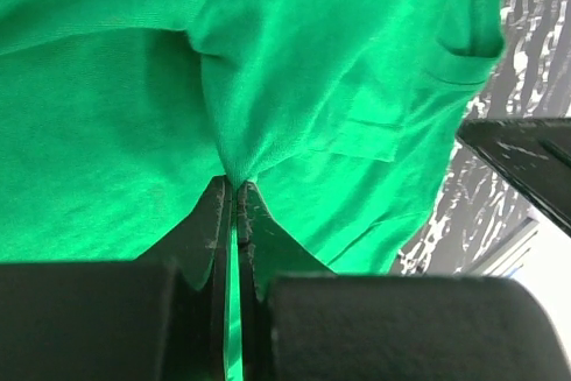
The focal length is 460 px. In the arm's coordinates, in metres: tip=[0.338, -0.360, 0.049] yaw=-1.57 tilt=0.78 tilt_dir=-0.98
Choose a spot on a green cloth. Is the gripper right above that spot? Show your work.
Green cloth: pixel (108, 28)
Going straight down, the gripper lands at: (181, 152)
Gap right in the image ≈ -0.025 m
Gap up in the image ≈ 0.052 m
Image right, in the arm's axes = (cos(yaw), sin(yaw)) = (cos(-1.57), sin(-1.57)) = (0.001, -1.000)
Image up, in the arm's axes = (-sin(yaw), cos(yaw)) = (1.000, 0.001)
Move = gap right * image right + gap up * image up = -0.025 * (0.001, -1.000) + 0.052 * (1.000, 0.001) = (0.052, 0.025) m
New position = tip + move = (0.338, -0.360) + (0.052, 0.025) = (0.390, -0.335) m
Length of the move = sqrt(0.052^2 + 0.025^2) = 0.058 m
Lined up (within 0.02 m)? 0.058 >= 0.02, so no
